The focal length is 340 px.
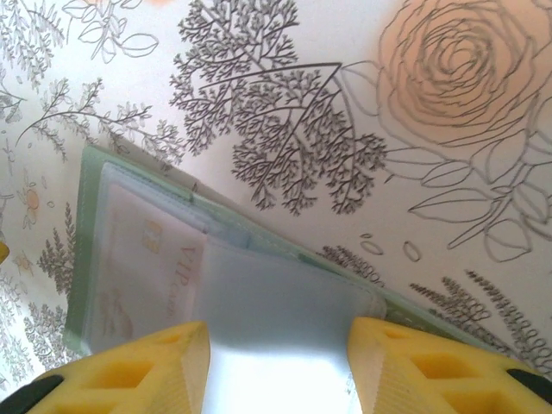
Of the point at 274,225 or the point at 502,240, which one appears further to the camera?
the point at 274,225

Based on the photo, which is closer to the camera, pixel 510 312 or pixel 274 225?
pixel 510 312

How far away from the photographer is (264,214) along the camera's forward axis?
107 mm

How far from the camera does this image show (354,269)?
0.094 meters

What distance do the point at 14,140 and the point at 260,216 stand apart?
0.550 ft

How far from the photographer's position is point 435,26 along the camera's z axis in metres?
0.076

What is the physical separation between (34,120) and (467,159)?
19.8cm

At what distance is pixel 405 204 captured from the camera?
3.35 inches

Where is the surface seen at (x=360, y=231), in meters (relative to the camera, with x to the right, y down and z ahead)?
(0.022, 0.007, 0.092)

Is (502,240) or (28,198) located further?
(28,198)

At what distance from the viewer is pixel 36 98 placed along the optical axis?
16.9 centimetres

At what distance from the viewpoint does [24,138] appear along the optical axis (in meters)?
0.180

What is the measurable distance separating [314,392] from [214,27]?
12.0 centimetres

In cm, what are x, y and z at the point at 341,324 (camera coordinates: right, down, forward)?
(1.8, 3.4, 9.6)

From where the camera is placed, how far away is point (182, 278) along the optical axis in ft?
0.387

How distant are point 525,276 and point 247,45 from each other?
3.76 inches

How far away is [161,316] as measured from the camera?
0.127m
